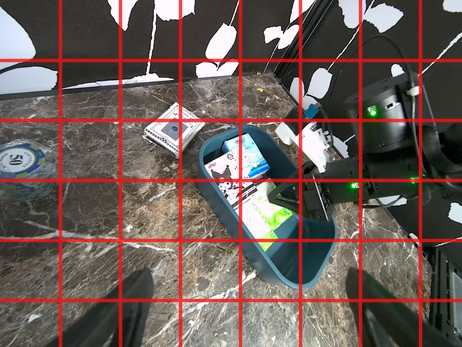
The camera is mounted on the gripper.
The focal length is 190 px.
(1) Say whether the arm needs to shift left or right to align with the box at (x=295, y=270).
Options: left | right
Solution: right
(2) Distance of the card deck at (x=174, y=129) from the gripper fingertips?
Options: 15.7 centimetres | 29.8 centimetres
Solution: 29.8 centimetres
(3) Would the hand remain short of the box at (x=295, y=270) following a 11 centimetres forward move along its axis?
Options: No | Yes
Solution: Yes
